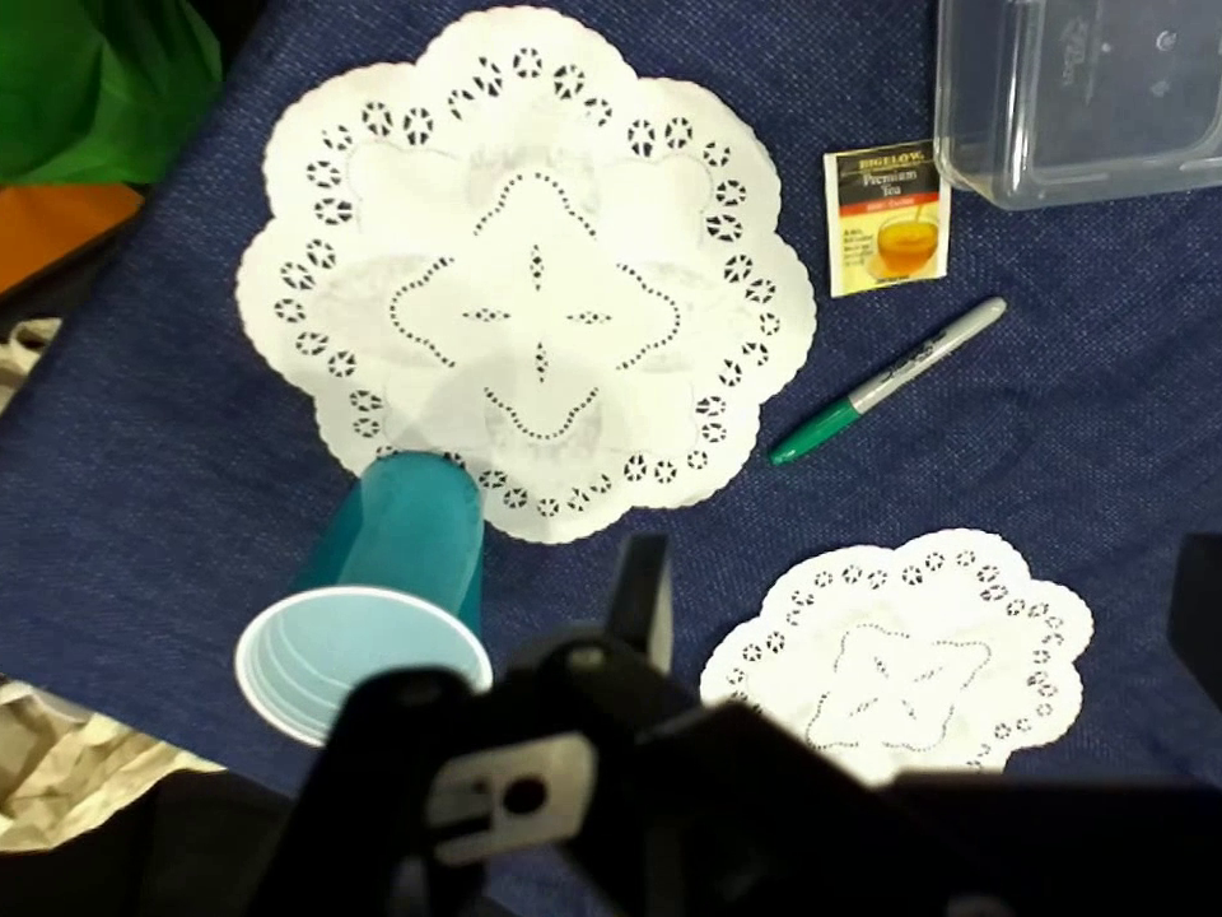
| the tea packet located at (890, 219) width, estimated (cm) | 5.6 |
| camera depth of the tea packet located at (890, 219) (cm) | 41.1 |
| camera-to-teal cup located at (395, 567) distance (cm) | 36.8 |
